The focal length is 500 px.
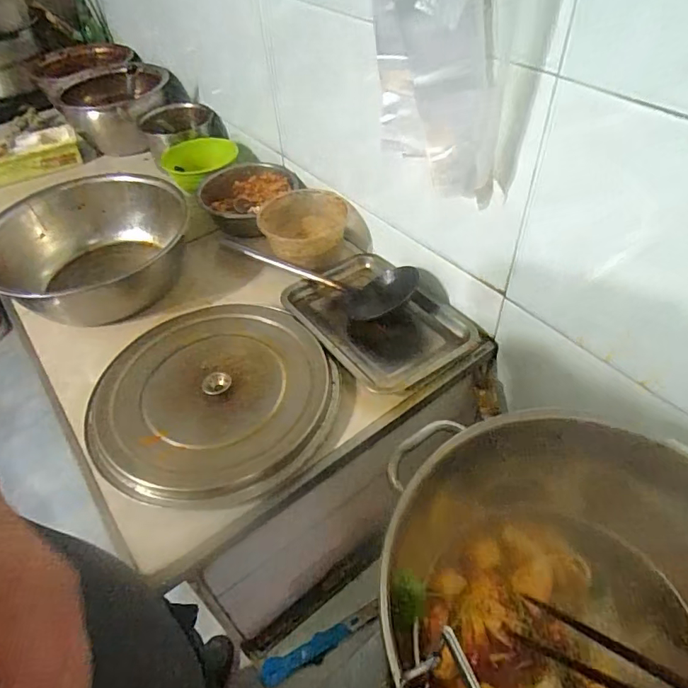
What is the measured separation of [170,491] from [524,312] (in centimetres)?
53.3

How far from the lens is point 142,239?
1.025m

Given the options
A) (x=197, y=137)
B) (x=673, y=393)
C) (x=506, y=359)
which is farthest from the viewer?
(x=197, y=137)

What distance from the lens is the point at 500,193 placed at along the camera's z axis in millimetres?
635

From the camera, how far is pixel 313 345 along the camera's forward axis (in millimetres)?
769

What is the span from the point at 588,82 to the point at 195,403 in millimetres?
615

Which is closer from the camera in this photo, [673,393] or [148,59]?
[673,393]

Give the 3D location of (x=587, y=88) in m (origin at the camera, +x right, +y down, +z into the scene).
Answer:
(0.239, -0.251, 0.490)

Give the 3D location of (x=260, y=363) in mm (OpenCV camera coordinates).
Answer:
(-127, 30, 758)

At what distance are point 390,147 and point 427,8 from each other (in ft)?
0.773

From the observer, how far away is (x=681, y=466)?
19.71 inches

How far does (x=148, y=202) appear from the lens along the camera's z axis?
1.006 metres

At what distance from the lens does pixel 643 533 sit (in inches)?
20.33

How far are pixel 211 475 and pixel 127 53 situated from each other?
1.417 metres

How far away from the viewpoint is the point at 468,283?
781 mm

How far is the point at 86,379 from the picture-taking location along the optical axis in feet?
2.824

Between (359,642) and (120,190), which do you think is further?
(120,190)

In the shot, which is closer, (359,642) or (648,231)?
(648,231)

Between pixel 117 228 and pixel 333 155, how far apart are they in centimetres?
46.3

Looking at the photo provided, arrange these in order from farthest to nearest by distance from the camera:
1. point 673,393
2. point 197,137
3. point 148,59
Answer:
point 148,59, point 197,137, point 673,393

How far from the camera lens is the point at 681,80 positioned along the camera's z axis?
43.9 centimetres

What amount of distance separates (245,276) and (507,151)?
1.659ft

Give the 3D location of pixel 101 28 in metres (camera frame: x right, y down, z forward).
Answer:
(-0.720, -0.937, 1.482)
